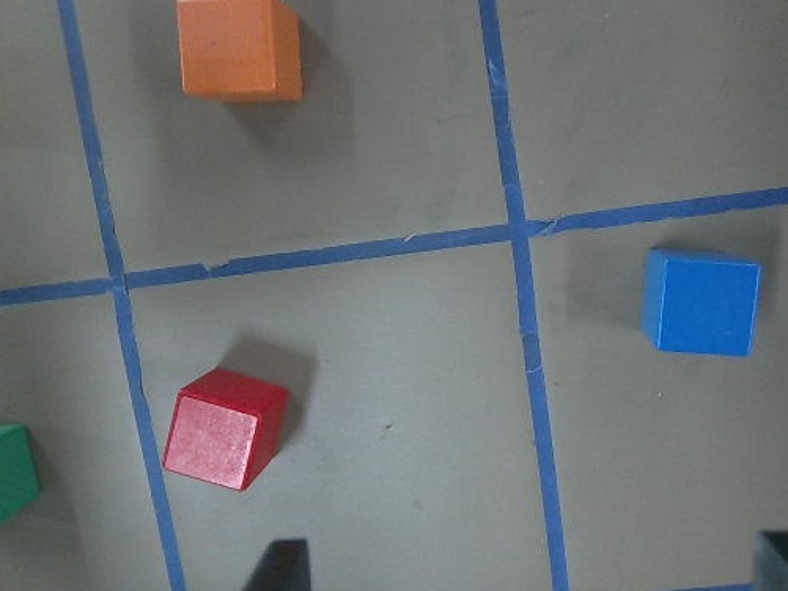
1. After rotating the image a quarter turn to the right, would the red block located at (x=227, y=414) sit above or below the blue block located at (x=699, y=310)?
above
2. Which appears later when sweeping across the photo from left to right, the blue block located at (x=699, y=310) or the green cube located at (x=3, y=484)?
the blue block
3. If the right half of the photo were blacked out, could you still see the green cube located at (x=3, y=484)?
yes
